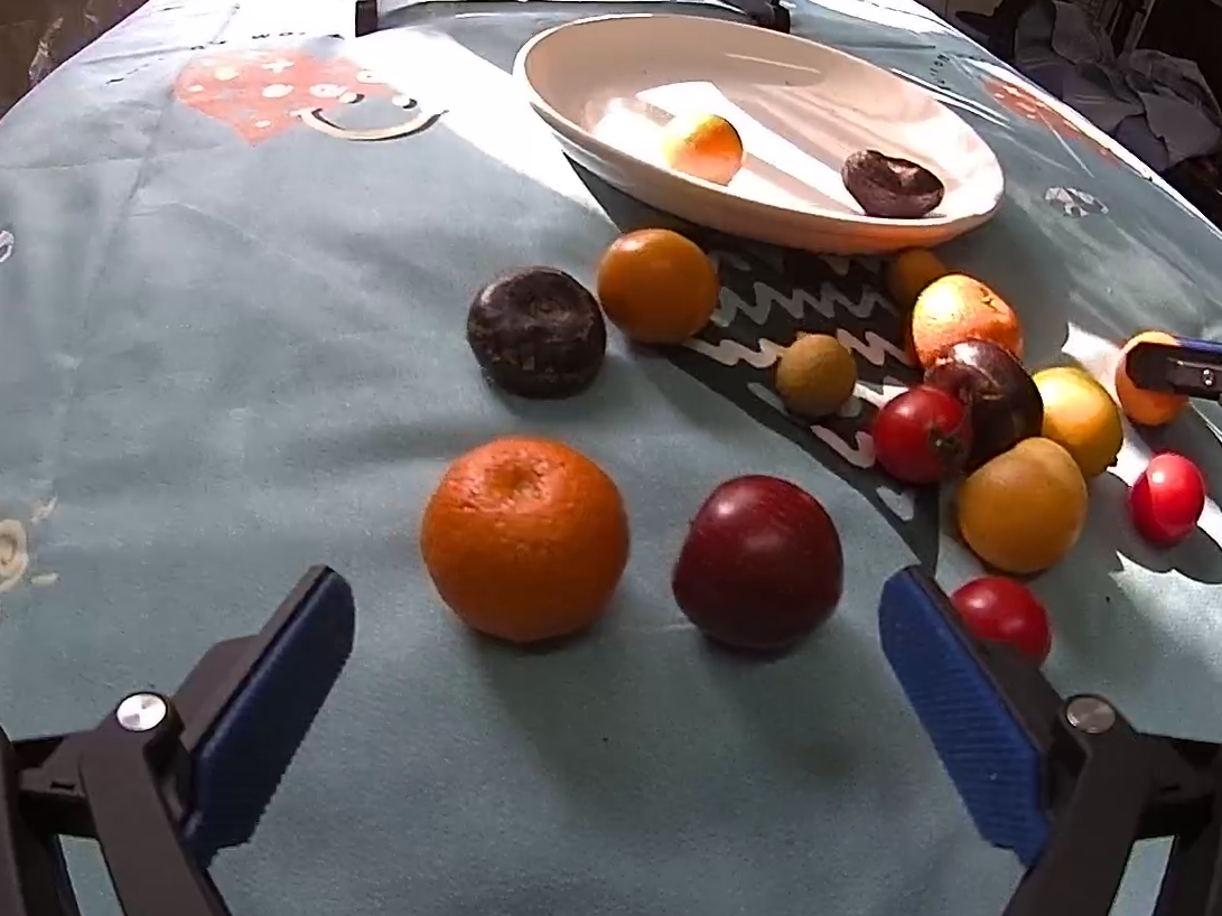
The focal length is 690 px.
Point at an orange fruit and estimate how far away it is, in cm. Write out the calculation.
Pixel: (524, 524)
Edge pixels: (433, 493), (617, 585)
Size in the image = sqrt((617 - 433)**2 + (585 - 493)**2) = 206 px
True size ~ 4.3 cm
Depth = focal length * true size / size in the image = 690 * 4.3 / 206 = 14.4 cm
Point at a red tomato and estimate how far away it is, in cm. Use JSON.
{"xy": [923, 428], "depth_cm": 18.4}
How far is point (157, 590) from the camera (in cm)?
14.1
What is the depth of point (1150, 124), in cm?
85.6
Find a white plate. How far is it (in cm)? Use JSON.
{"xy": [605, 78], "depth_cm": 36.9}
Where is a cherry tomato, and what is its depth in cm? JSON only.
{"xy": [1172, 488], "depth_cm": 17.8}
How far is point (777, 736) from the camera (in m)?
0.140
